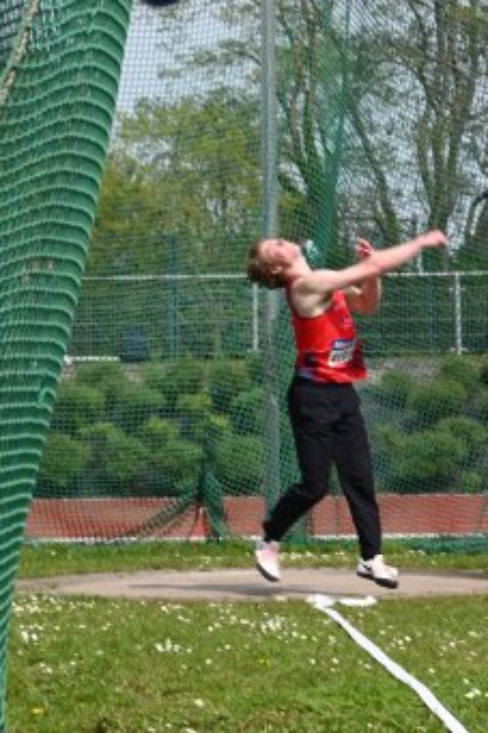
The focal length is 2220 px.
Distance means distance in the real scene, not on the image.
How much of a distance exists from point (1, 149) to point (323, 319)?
5554mm

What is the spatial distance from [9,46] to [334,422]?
5.17m

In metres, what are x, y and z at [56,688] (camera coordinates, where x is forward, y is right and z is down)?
(7.61, -0.64, 1.10)

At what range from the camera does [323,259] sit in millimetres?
15376

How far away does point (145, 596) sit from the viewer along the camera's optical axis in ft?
38.2

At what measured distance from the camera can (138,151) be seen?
15.9 meters

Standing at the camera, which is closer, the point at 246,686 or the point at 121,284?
the point at 246,686

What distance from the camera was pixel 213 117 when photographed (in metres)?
15.6

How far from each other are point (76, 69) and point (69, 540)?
35.3 feet

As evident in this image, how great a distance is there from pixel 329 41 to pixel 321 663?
7.76 m

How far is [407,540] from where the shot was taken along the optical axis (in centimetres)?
1587

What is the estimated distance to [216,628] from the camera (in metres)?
9.50

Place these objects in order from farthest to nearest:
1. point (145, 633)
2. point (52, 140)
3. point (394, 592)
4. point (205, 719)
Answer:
point (394, 592) → point (145, 633) → point (205, 719) → point (52, 140)

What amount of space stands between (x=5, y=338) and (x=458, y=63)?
10.6 m

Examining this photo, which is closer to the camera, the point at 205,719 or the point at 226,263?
the point at 205,719

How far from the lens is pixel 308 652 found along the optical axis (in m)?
8.68

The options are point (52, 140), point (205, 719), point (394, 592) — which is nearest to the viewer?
point (52, 140)

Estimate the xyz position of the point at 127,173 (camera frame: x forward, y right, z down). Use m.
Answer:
(16.24, -0.85, -1.42)

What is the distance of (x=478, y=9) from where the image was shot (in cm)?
1596

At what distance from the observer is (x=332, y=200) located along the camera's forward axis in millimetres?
15402

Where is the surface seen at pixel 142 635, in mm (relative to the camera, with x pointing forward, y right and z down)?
(9163, -416, 1105)

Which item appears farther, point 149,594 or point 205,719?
point 149,594

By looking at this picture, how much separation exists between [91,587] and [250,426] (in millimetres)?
3830
